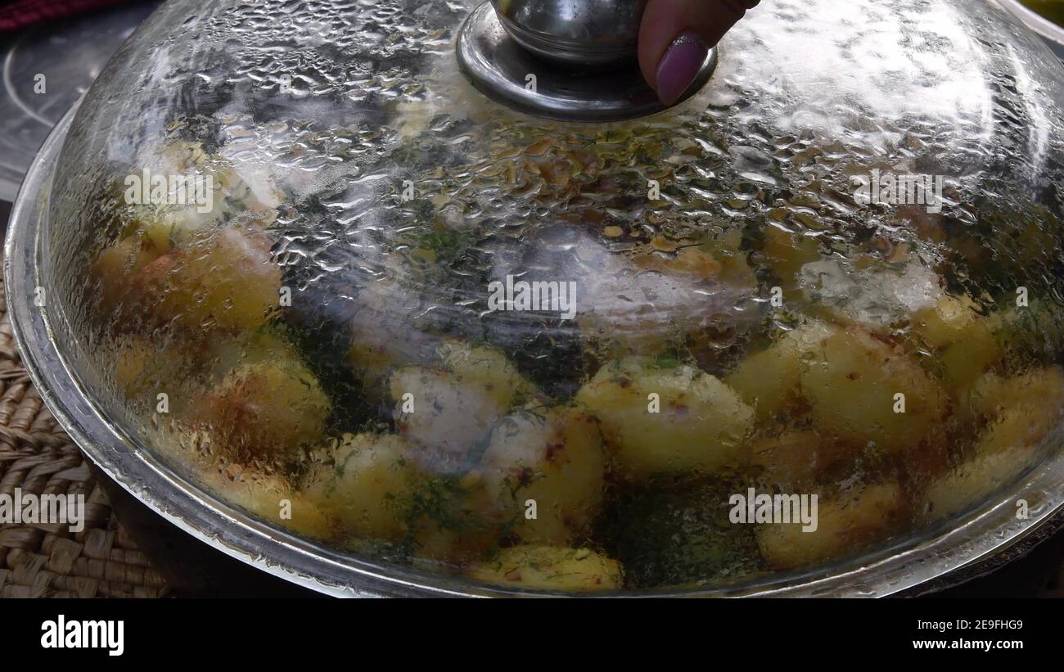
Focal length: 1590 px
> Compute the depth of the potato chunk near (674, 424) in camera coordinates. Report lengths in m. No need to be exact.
Roughly 0.38 m.
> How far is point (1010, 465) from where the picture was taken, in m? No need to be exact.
Roughly 0.41 m.
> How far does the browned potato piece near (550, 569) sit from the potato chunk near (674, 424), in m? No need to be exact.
Roughly 0.05 m.
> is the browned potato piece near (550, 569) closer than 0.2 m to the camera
Nope.
